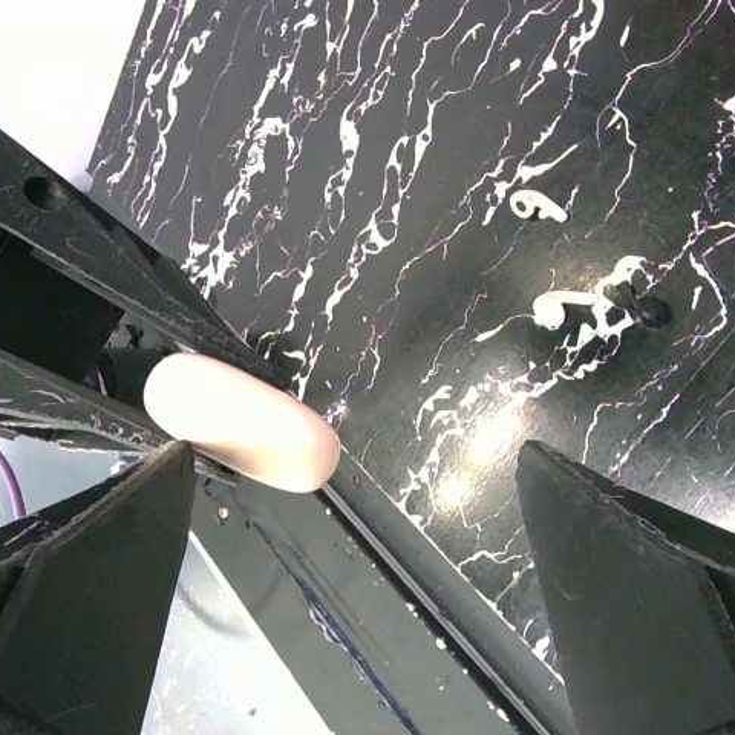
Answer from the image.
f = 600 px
sideways offset of the cream rounded capsule near (238, 420) from fingertips = left 1.1 inches
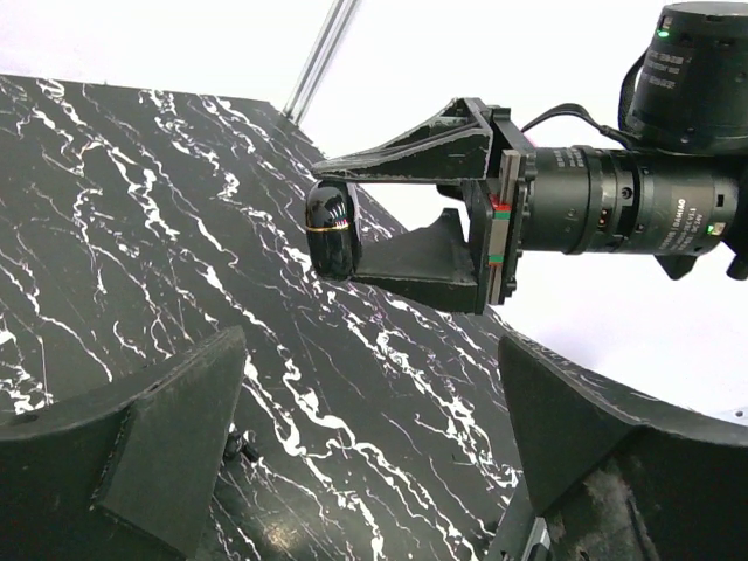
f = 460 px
sideways offset of the earbud near (333, 234) from fingertips = left 0.6 inches
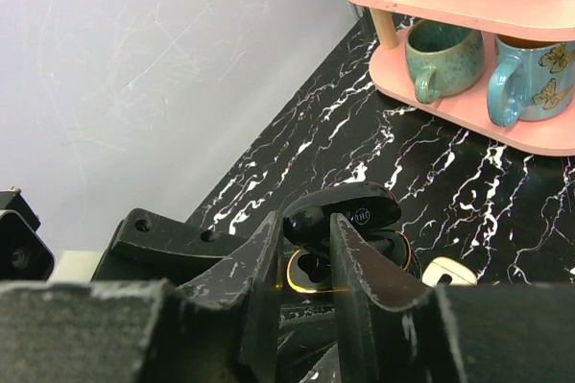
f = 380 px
sideways offset of the teal mug near (444, 54) from fingertips = right 6.8 inches
